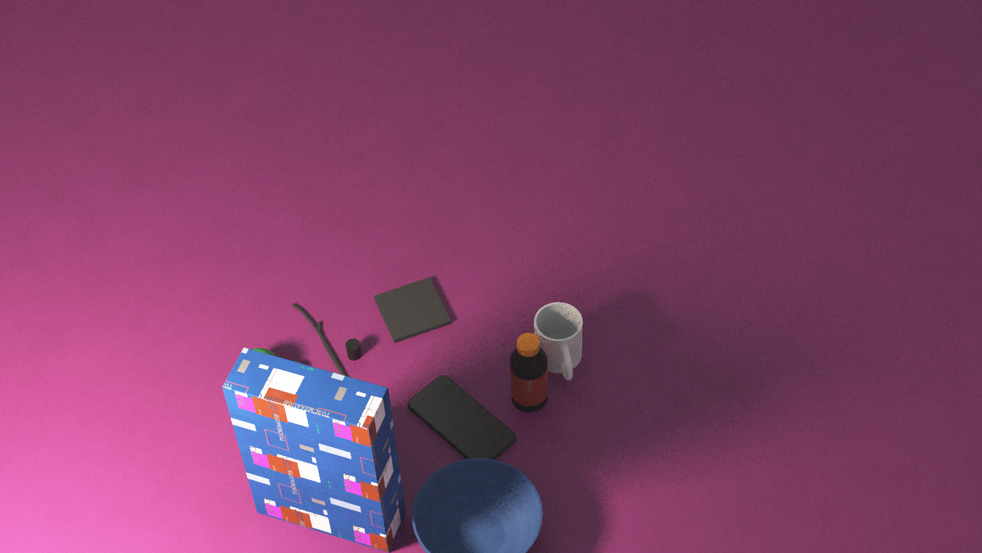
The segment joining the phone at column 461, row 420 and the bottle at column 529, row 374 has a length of 0.13 metres.
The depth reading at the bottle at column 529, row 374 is 2.15 metres.
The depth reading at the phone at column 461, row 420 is 2.20 metres.
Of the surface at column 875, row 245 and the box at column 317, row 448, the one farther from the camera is the surface at column 875, row 245.
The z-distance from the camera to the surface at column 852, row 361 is 2.25 metres.
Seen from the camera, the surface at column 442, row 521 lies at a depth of 2.10 metres.
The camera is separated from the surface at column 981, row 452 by 2.16 metres.
